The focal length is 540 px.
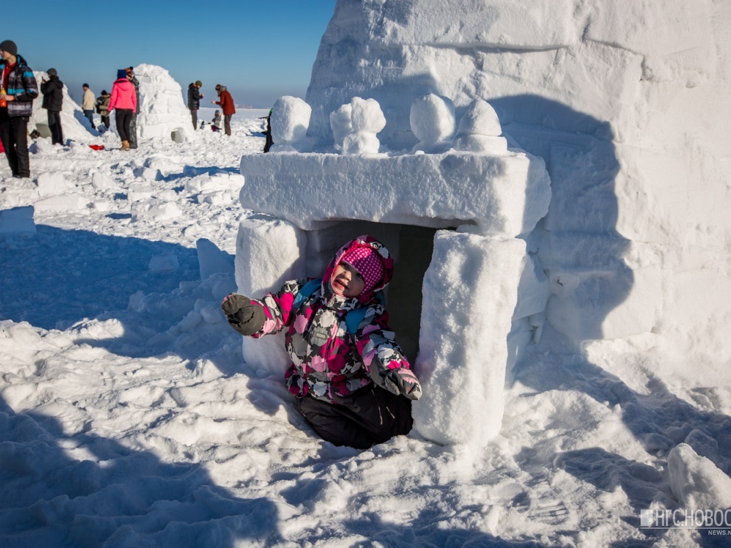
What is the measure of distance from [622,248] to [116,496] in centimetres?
284

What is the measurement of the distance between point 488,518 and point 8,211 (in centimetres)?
669

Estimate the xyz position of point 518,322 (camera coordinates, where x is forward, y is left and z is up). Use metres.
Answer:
(3.18, -0.89, -0.28)

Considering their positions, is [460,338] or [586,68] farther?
[586,68]

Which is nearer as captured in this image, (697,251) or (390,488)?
(390,488)

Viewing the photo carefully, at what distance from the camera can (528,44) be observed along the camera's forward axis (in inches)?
121

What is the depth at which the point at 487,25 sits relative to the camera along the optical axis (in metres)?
3.09

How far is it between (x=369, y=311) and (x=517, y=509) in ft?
3.85

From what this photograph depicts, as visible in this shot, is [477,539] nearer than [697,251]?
Yes

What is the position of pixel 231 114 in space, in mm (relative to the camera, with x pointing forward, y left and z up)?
(16869, 4199, 4976)

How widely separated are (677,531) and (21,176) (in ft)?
32.1

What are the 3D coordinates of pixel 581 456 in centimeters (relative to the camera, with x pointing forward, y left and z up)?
(252, -99, -84)

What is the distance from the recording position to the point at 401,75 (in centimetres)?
330

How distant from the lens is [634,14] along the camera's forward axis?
10.3 feet

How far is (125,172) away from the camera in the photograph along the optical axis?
10194 millimetres

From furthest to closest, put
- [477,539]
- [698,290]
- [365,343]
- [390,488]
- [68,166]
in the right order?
1. [68,166]
2. [698,290]
3. [365,343]
4. [390,488]
5. [477,539]

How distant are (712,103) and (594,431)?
2.38 m

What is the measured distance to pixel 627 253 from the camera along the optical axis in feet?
10.4

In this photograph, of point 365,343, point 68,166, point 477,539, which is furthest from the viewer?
point 68,166

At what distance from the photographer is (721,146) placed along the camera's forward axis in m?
3.66

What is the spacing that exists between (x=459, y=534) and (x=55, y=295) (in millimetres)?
4650

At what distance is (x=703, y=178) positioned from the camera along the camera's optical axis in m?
3.53

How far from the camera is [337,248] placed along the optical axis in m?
3.52
